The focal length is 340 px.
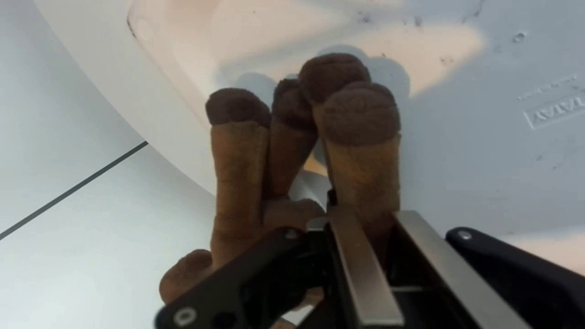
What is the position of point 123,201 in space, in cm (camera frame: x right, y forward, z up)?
(-46.0, 90.4, -9.5)

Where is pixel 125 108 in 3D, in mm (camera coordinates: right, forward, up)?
(-265, 527, 91)

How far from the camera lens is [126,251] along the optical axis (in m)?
0.867

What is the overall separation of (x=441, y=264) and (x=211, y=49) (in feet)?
0.563

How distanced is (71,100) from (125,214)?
1.127 feet

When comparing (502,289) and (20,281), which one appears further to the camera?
(20,281)

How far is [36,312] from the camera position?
0.730 metres

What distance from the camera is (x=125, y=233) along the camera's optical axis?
87.9 cm

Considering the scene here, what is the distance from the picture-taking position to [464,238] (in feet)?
0.392

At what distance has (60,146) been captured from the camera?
0.860 meters

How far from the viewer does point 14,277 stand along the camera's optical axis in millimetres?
730

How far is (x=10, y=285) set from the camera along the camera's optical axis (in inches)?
28.36

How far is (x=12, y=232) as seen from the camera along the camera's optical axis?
0.752 m

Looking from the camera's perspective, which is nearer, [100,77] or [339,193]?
[339,193]

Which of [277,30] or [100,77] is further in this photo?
[100,77]

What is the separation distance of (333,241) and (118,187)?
0.936 meters

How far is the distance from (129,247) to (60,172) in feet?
0.834
